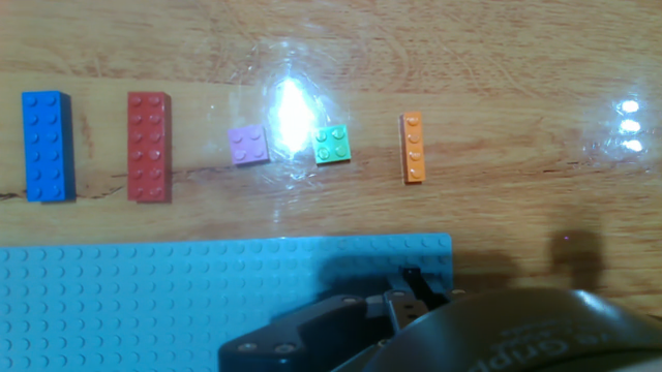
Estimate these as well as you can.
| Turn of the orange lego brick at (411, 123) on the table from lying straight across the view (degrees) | 87 deg |
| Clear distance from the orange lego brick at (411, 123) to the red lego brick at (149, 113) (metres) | 0.11 m |
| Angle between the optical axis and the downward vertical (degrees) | 2 deg |
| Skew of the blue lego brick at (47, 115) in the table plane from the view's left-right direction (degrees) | 87 deg |
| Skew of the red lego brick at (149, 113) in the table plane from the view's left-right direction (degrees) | 90 deg |
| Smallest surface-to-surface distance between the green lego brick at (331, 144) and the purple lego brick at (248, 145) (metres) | 0.02 m |
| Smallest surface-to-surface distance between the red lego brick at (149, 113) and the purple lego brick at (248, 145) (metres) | 0.03 m |
